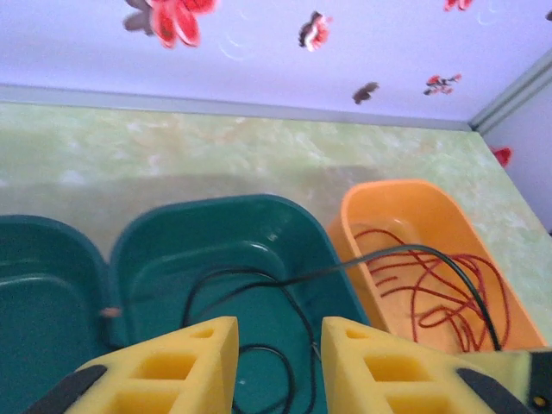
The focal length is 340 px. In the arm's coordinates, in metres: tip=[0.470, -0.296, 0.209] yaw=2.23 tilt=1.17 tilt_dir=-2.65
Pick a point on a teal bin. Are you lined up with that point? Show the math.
Teal bin: at (53, 269)
Going straight down, the gripper lands at: (181, 392)
Offset right in the picture ≈ -0.102 m
Offset up in the picture ≈ 0.066 m
Picture right, in the arm's axes = (cos(yaw), sin(yaw)) = (cos(2.23), sin(2.23)) = (-0.612, 0.790)
Picture up, in the arm's axes = (-sin(yaw), cos(yaw)) = (-0.790, -0.612)
Move = offset right × picture right + offset up × picture up = -0.102 × (-0.612, 0.790) + 0.066 × (-0.790, -0.612) = (0.010, -0.121) m
New position = tip + move = (0.470, -0.296) + (0.010, -0.121) = (0.480, -0.417) m
Length of the move = √(0.010² + (-0.121)²) = 0.121 m
Lined up (within 0.02 m)? 0.121 ≥ 0.02, so no
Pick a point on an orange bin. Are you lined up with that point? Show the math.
Orange bin: at (410, 209)
Going straight down, the gripper lands at: (181, 392)
Offset right in the picture ≈ 0.220 m
Offset up in the picture ≈ 0.196 m
Picture right, in the arm's axes = (cos(yaw), sin(yaw)) = (cos(2.23), sin(2.23)) = (-0.612, 0.790)
Picture up, in the arm's axes = (-sin(yaw), cos(yaw)) = (-0.790, -0.612)
Move = offset right × picture right + offset up × picture up = 0.220 × (-0.612, 0.790) + 0.196 × (-0.790, -0.612) = (-0.289, 0.054) m
New position = tip + move = (0.470, -0.296) + (-0.289, 0.054) = (0.181, -0.242) m
Length of the move = √((-0.289)² + 0.054²) = 0.294 m
Lined up (within 0.02 m)? 0.294 ≥ 0.02, so no
